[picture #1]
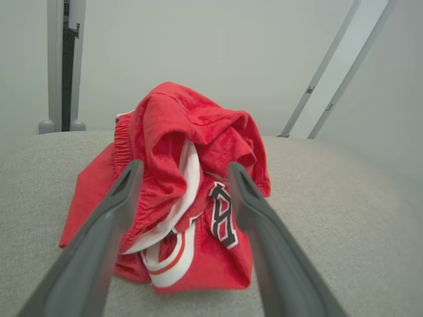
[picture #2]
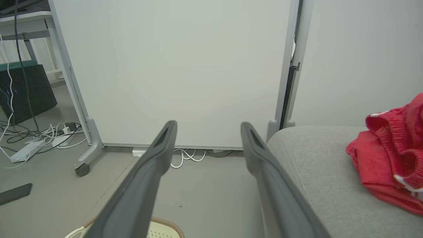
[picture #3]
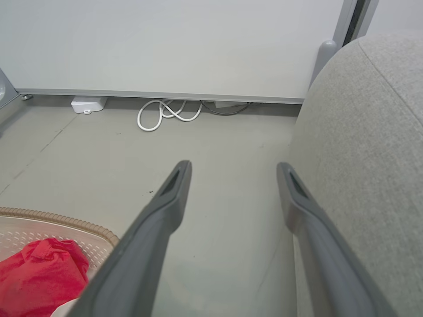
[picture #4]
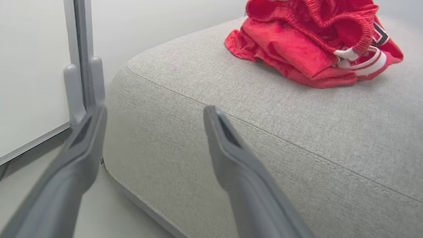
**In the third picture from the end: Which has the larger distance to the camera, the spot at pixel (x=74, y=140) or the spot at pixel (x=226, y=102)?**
The spot at pixel (x=74, y=140).

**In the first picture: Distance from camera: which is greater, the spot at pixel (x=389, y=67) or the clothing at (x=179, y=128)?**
The spot at pixel (x=389, y=67).

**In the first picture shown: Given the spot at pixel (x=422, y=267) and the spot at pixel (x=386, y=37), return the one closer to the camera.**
The spot at pixel (x=422, y=267).

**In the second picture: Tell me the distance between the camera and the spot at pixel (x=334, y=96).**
Approximately 0.685 m.

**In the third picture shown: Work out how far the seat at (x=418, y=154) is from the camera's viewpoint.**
Approximately 0.116 m.

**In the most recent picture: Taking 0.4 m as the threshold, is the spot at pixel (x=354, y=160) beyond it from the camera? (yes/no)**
No.

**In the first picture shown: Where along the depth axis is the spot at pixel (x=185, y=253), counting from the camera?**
Approximately 0.166 m.

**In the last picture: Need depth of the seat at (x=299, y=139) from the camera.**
Approximately 0.297 m.

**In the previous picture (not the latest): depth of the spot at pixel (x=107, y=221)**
Approximately 0.475 m.

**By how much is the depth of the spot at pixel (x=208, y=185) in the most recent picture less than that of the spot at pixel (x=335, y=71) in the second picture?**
0.299 m.

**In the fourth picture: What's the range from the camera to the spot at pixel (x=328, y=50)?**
Approximately 0.335 m.

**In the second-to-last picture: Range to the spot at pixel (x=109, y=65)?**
Approximately 0.626 m.

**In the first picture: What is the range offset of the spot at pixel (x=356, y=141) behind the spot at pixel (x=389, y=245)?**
Approximately 0.638 m.

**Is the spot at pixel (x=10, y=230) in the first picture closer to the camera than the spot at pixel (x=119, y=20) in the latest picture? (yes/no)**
Yes.

